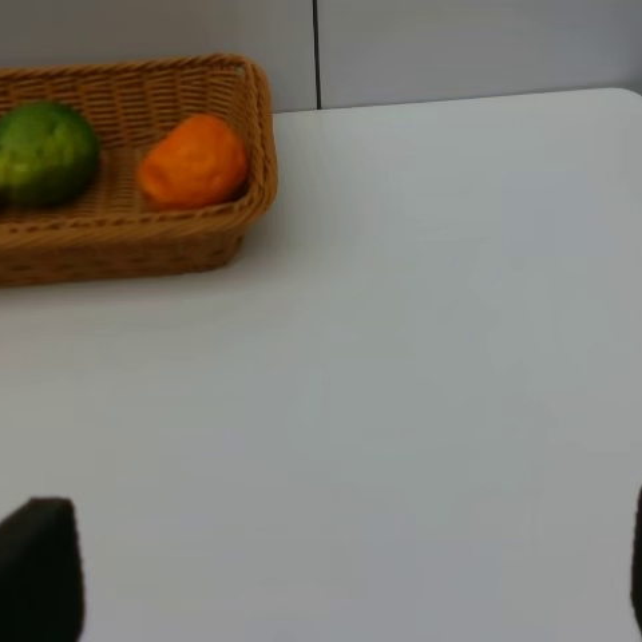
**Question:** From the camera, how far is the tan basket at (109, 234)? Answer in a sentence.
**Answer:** The range from the camera to the tan basket at (109, 234) is 19.1 inches.

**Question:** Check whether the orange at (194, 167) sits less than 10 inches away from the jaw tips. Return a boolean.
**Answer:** false

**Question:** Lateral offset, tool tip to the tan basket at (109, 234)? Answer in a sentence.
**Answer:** The side offset from the fingertips to the tan basket at (109, 234) works out to 5.3 inches left.

